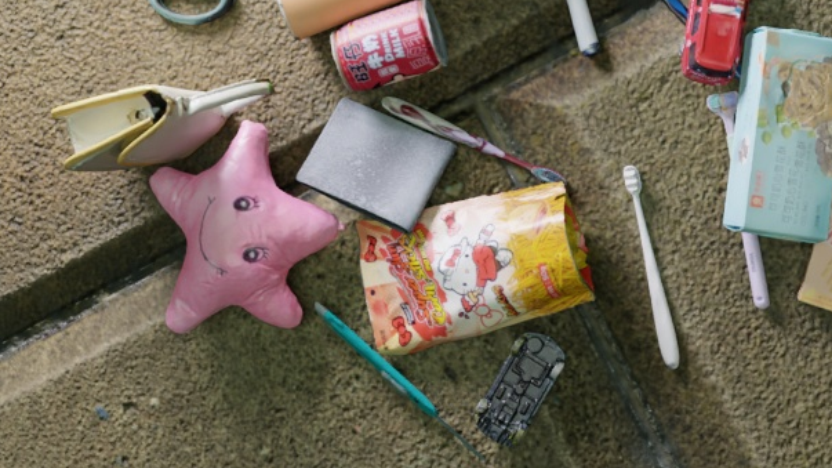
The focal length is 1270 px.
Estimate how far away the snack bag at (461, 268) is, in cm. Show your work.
Edge pixels: (363, 289), (586, 244)
Real size ≈ 20.4 cm
Size in the image = √((586 - 363)² + (289 - 244)²) = 227 px
Depth = focal length × real size / size in the image = 1270 × 20.4 / 227 = 114.1 cm
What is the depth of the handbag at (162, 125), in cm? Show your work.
Edge pixels: (50, 114), (274, 88)
Real size ≈ 20.4 cm
Size in the image = √((274 - 50)² + (114 - 88)²) = 226 px
Depth = focal length × real size / size in the image = 1270 × 20.4 / 226 = 114.6 cm
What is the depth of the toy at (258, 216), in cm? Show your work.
Edge pixels: (255, 121), (255, 317)
Real size ≈ 18.2 cm
Size in the image = 317 - 121 = 196 px
Depth = focal length × real size / size in the image = 1270 × 18.2 / 196 = 117.9 cm
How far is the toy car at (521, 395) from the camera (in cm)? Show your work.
Edge pixels: (551, 337), (489, 438)
Real size ≈ 10.5 cm
Size in the image = √((551 - 489)² + (438 - 337)²) = 119 px
Depth = focal length × real size / size in the image = 1270 × 10.5 / 119 = 112.1 cm
